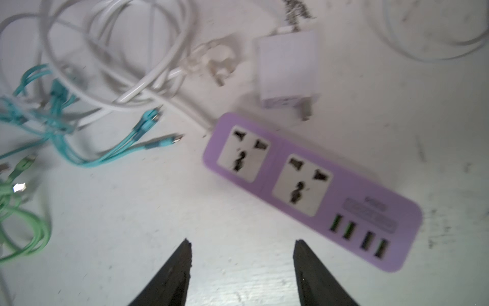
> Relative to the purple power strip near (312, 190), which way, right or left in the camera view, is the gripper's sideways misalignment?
left
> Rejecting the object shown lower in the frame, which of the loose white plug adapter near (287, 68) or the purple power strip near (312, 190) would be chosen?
the loose white plug adapter
